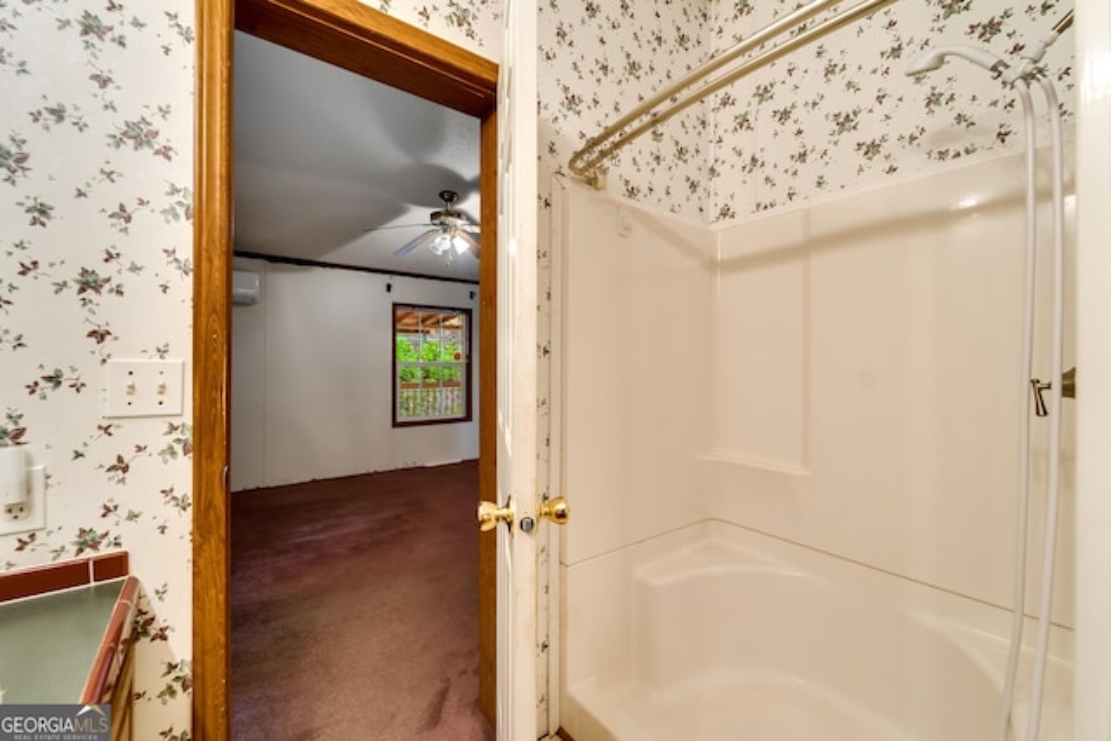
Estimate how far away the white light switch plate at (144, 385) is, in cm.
85.3
